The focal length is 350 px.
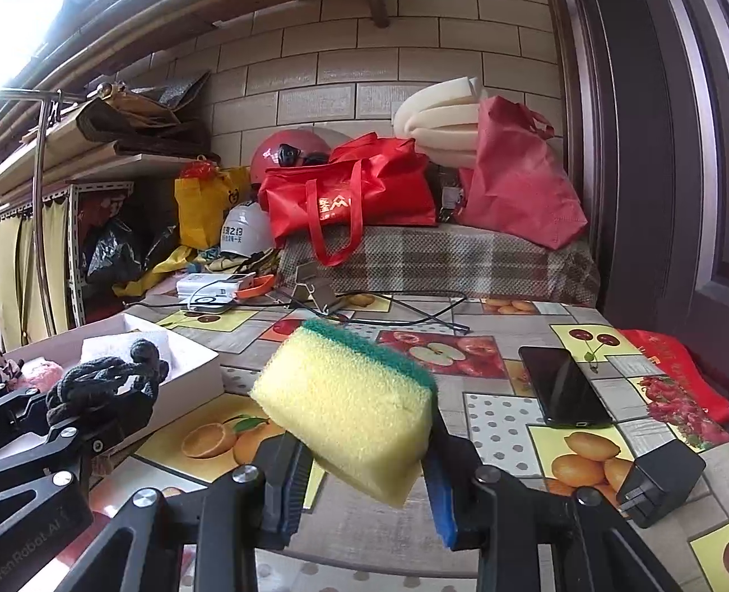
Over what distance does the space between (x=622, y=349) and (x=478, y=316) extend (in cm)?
24.3

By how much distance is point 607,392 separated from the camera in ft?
0.994

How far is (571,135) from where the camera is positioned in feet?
2.487

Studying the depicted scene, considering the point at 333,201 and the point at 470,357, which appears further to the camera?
the point at 333,201

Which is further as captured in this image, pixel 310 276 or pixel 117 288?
pixel 117 288

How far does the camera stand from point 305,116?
1.072 m

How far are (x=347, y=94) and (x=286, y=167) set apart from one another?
15.74 inches

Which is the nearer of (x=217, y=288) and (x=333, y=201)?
(x=217, y=288)

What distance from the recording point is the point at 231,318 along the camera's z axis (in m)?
0.540

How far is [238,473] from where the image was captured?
7.1cm

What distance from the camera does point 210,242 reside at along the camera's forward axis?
97.7 centimetres

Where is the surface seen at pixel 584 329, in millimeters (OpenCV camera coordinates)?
(351, 48, 472)

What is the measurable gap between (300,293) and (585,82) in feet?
2.945

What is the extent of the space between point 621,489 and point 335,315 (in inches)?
18.69

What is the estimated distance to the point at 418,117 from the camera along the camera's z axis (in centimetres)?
76.0

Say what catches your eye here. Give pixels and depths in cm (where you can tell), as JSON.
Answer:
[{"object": "black charger", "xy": [658, 478]}, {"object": "black phone", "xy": [564, 385], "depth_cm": 32.1}, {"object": "yellow sponge", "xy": [347, 394], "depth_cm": 7.4}]

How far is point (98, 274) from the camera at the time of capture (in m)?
0.909

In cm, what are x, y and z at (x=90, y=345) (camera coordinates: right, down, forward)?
(-25.1, 4.0, 24.1)
